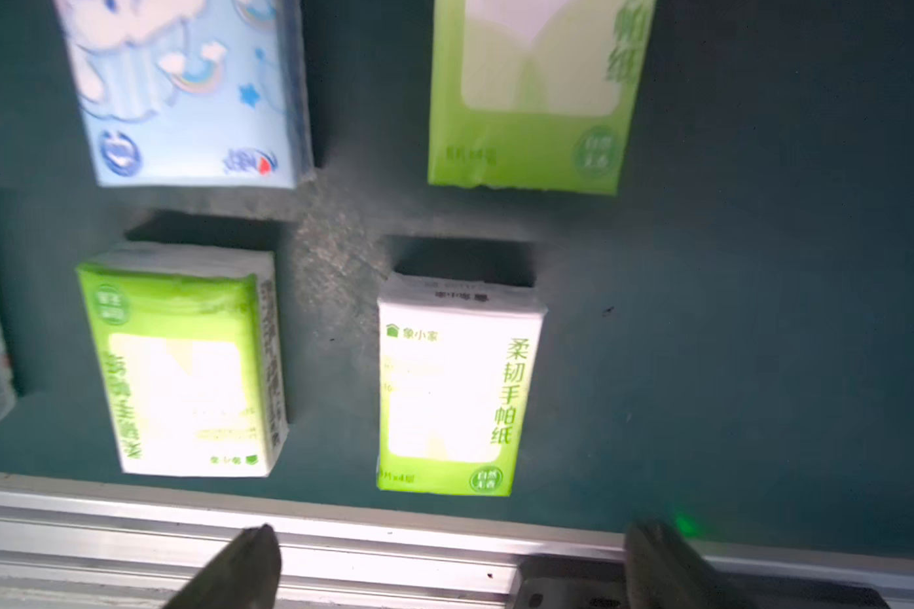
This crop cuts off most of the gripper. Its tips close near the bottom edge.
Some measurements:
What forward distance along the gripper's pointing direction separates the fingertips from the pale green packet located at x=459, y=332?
5.9 cm ahead.

